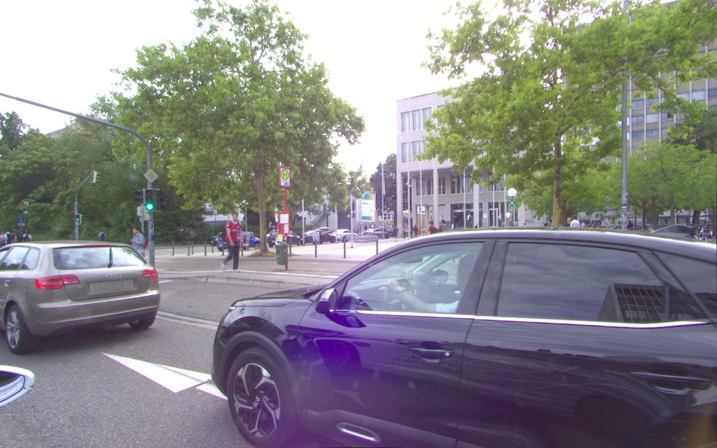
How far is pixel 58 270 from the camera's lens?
4.69 metres

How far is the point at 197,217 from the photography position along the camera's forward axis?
42505mm

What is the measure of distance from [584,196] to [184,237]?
130 feet

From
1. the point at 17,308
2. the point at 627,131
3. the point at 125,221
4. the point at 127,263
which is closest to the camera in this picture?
the point at 17,308

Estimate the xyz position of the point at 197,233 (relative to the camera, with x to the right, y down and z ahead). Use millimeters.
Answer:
(-18423, 329, 41899)

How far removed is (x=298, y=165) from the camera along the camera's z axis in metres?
17.2

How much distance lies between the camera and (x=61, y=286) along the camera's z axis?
4.62 metres

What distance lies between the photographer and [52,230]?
38.8 metres

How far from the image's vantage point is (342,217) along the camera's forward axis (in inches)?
2842

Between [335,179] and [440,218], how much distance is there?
132 ft

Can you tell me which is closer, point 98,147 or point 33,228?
point 98,147

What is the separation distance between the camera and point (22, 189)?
146 feet

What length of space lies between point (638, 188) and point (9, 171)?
63828 millimetres

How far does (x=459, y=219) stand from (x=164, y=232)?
3908cm

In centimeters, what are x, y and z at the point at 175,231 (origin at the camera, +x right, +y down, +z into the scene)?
(-2019, 4, 4037)

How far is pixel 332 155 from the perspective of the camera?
18821 mm

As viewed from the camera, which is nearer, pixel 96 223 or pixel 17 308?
pixel 17 308

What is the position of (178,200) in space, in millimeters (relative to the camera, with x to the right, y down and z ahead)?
(-20962, -3402, 42587)

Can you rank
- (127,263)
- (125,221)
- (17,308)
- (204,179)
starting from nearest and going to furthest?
1. (17,308)
2. (127,263)
3. (204,179)
4. (125,221)

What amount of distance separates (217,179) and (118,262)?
17.3 m

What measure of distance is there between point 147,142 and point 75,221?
31772mm

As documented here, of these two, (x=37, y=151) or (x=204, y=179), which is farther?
(x=37, y=151)

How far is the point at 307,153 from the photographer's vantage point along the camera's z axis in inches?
680
